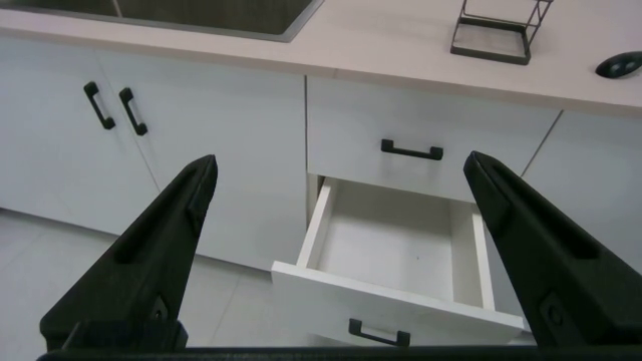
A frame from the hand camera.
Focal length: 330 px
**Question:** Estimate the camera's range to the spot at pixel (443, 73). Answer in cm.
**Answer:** 47.1 cm

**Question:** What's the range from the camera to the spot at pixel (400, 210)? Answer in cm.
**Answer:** 81.6 cm

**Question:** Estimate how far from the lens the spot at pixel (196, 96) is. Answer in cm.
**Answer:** 59.1 cm

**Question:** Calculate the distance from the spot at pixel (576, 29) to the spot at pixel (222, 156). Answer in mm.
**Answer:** 749 mm

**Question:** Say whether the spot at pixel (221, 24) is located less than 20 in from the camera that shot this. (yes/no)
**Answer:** No

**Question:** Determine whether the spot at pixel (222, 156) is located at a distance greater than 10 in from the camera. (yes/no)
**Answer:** Yes

